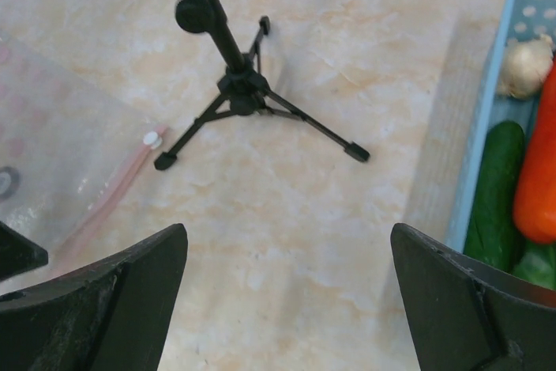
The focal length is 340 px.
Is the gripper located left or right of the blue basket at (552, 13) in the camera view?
Left.
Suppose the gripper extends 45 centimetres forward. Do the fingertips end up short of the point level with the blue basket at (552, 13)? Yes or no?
No.
